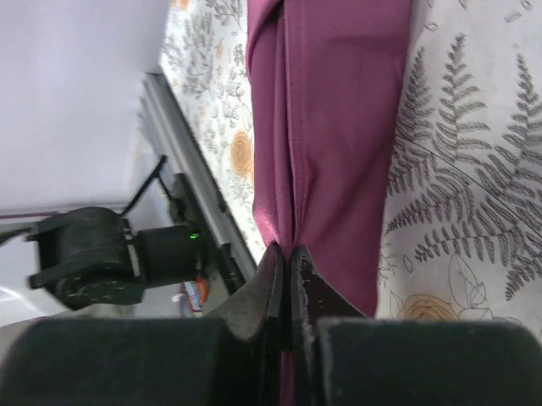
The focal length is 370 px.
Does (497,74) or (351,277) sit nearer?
(497,74)

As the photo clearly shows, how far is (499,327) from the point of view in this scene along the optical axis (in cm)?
3.2

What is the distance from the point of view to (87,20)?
1.580 ft

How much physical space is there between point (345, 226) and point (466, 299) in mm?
64

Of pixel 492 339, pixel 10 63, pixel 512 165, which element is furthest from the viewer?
pixel 10 63

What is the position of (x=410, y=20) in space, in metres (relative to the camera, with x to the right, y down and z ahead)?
(0.068, -0.089, 0.176)

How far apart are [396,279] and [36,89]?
0.54 m

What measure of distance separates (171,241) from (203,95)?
0.16 meters

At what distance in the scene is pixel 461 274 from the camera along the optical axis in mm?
162

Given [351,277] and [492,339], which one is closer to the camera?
[492,339]

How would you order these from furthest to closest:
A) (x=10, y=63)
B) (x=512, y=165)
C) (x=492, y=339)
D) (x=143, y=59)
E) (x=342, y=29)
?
(x=143, y=59) > (x=10, y=63) > (x=342, y=29) > (x=512, y=165) > (x=492, y=339)

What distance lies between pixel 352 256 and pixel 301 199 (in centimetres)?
5.1

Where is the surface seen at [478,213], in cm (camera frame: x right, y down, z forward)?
(9.0, 0.5, 15.4)

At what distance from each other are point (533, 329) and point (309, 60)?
5.63 inches

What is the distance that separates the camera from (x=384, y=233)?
0.20 metres

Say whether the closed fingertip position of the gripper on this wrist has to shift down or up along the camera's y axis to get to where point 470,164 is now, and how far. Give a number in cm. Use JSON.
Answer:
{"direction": "up", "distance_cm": 3.7}

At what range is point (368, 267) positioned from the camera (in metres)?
0.18

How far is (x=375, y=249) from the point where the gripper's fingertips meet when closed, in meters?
0.06

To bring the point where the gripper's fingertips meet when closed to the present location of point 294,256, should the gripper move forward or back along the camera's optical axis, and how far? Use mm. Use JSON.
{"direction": "back", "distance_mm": 22}

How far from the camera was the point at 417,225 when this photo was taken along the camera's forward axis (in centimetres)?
18.1

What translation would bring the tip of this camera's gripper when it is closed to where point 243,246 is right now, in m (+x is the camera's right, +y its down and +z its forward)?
(-0.032, 0.021, 0.193)

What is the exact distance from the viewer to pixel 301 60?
0.509 ft

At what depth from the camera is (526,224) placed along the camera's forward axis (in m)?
0.14

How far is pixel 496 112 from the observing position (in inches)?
5.72

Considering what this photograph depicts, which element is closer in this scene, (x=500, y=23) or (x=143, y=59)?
(x=500, y=23)

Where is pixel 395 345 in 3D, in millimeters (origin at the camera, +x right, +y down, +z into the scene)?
(11, 12, 31)

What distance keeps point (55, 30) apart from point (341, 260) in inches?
19.51
